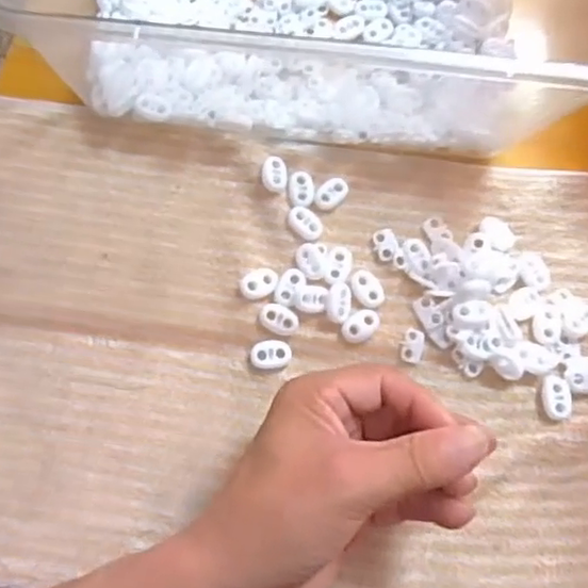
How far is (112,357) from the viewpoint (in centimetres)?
37.1

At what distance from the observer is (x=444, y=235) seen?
1.303 feet

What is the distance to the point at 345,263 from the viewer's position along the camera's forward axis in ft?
1.274

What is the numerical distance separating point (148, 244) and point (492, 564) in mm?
248

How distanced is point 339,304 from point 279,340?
3.9cm

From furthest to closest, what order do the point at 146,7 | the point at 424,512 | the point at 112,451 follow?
the point at 146,7
the point at 112,451
the point at 424,512

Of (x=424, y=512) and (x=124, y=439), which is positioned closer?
(x=424, y=512)

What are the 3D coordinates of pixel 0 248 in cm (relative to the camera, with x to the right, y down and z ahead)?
(-16.8, -2.6, 37.1)

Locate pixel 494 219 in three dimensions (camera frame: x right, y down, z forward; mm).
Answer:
(119, -45, 403)

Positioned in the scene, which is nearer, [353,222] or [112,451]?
[112,451]

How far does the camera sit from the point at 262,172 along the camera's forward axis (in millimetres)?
389

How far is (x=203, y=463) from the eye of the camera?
362 mm

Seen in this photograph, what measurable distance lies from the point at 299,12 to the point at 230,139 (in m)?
0.102

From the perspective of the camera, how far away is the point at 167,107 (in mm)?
381

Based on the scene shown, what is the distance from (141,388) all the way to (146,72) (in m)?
0.183

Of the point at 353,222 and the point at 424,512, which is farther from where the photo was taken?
the point at 353,222

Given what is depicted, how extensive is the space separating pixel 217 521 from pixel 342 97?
251 mm

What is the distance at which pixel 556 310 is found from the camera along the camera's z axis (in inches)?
15.57

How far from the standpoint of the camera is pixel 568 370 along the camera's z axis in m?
0.388

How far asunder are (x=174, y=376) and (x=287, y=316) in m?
0.070

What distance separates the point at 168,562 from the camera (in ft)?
0.945

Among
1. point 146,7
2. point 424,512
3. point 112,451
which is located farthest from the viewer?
point 146,7

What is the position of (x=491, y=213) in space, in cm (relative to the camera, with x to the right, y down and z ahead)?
(11.9, -5.0, 41.0)
